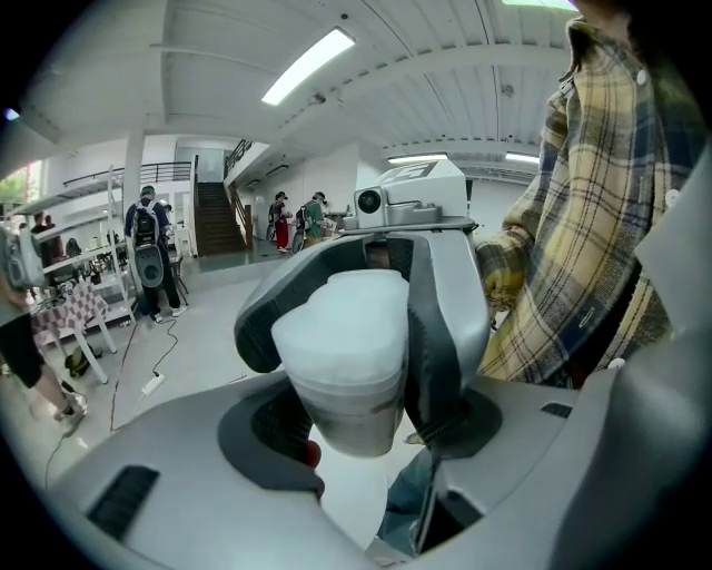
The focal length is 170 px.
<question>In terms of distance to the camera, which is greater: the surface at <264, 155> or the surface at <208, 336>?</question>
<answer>The surface at <264, 155>.</answer>
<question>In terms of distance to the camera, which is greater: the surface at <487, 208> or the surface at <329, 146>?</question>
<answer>The surface at <487, 208>.</answer>
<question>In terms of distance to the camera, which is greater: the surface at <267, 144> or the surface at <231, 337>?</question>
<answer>The surface at <267, 144>.</answer>
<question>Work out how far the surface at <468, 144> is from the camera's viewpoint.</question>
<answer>2.20 m.</answer>
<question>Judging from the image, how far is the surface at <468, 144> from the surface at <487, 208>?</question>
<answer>2.12 m.</answer>
